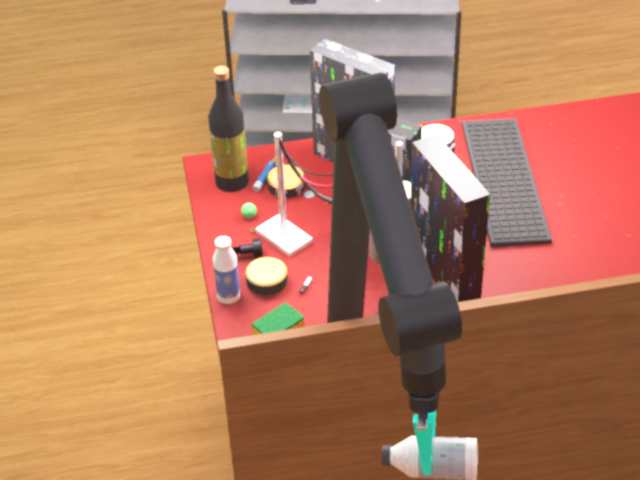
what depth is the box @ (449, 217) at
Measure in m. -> 2.32
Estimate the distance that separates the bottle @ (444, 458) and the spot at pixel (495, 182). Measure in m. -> 1.04
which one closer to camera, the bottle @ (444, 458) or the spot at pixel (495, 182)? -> bottle @ (444, 458)
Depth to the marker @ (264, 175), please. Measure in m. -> 2.74
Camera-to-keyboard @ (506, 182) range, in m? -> 2.70
